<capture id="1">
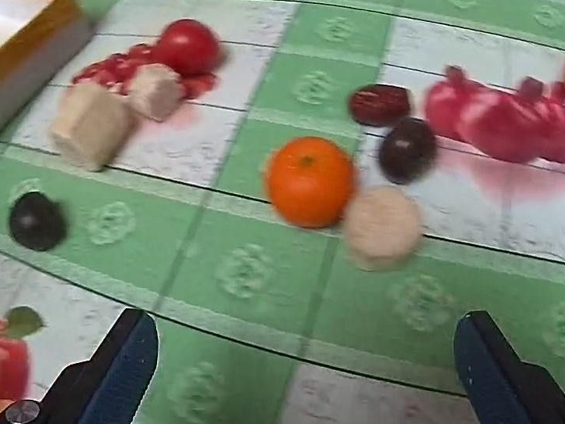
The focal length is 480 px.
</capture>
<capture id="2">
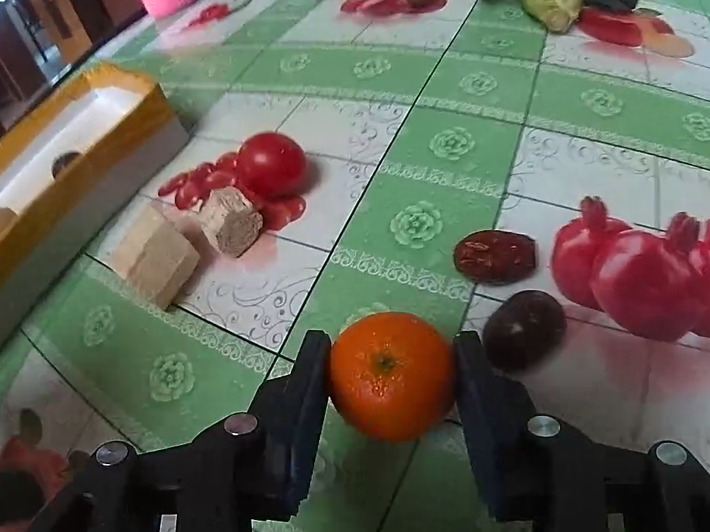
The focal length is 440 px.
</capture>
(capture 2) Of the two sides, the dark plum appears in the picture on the right.
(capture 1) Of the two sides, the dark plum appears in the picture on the right.
